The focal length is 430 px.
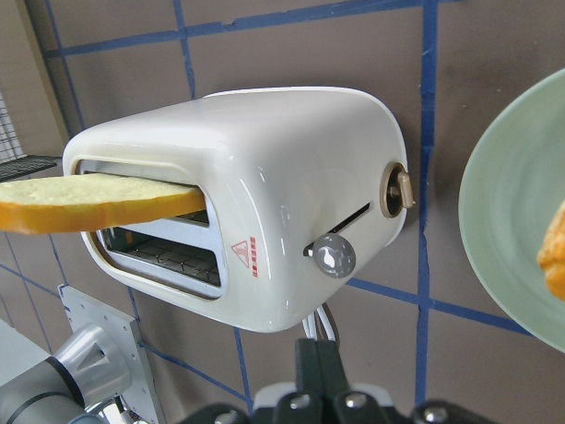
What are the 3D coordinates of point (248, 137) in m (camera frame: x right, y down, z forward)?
(-0.018, -0.039, 0.226)

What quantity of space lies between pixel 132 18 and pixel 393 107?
31.0 centimetres

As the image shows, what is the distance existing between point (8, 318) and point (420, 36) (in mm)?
1425

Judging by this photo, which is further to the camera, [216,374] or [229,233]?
[216,374]

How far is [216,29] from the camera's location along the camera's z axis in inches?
15.63

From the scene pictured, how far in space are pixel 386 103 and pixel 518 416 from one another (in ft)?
0.932

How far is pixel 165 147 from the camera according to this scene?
248 millimetres

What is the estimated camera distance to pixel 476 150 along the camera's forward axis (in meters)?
0.272

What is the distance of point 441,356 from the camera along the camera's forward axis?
38.1cm

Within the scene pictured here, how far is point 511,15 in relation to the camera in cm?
25.6

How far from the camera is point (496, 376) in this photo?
13.99 inches

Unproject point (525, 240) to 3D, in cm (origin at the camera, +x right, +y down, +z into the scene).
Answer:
(17.1, 2.0, 29.6)

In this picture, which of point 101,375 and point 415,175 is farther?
point 101,375

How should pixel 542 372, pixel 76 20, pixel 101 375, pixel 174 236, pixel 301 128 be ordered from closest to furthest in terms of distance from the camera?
pixel 301 128
pixel 174 236
pixel 542 372
pixel 76 20
pixel 101 375

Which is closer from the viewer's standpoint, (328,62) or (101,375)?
(328,62)

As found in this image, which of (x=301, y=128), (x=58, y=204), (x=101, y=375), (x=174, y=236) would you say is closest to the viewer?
(x=58, y=204)

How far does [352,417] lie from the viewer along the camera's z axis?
106 mm

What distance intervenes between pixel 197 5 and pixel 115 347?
0.639m

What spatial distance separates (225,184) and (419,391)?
0.313 meters

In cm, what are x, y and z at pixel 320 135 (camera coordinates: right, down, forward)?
(2.2, -4.5, 25.0)

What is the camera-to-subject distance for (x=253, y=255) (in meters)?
0.230

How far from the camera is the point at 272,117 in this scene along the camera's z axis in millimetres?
257

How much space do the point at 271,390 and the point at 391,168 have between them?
0.182 metres
